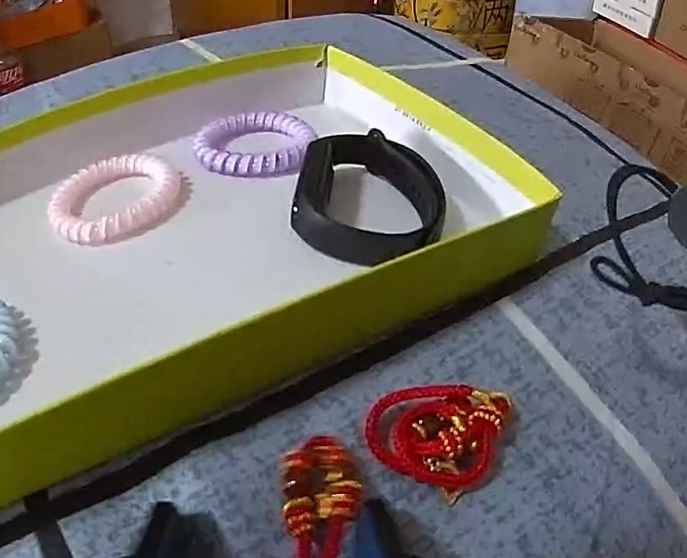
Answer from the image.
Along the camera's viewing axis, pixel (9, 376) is 5 inches out.
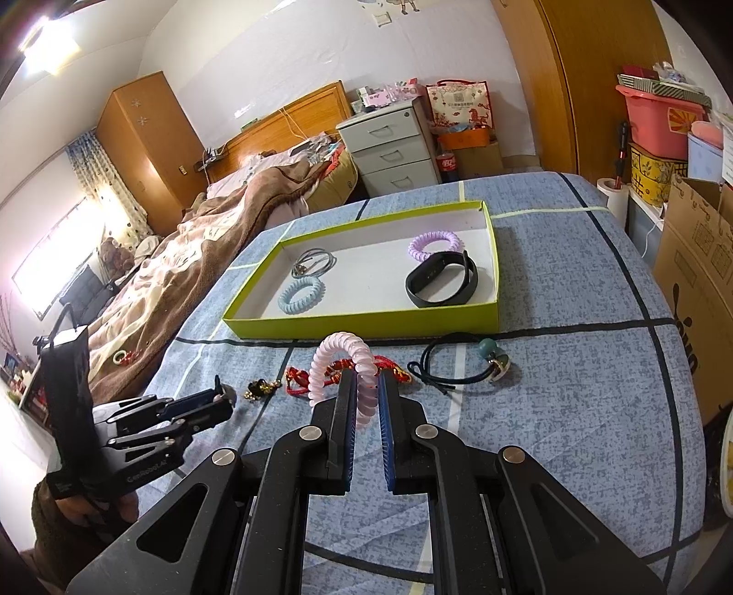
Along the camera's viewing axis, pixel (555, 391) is 5 inches out.
